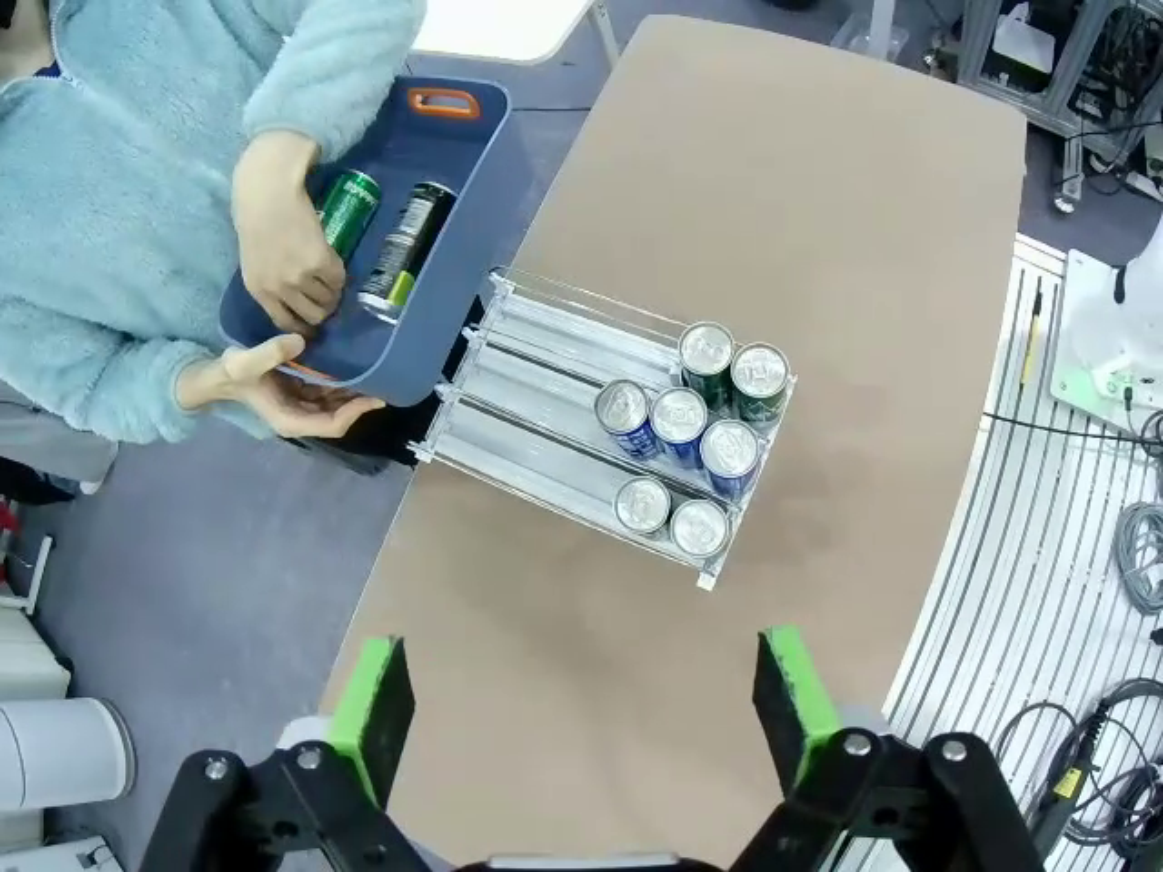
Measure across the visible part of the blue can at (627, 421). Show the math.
True size ~ 4.1 cm
Endpoints: (604, 427), (648, 416)
Apparent size = sqrt((648 - 604)**2 + (427 - 416)**2) = 45 px
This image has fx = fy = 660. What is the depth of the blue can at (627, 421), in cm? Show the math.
Distance = focal length * true size / apparent size = 660 * 4.1 / 45 = 60.1 cm
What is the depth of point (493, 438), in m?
0.756
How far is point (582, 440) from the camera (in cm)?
73.2
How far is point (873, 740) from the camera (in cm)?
9.5
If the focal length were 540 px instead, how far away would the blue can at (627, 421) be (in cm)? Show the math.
Distance = focal length * true size / apparent size = 540 * 4.1 / 45 = 49.2 cm
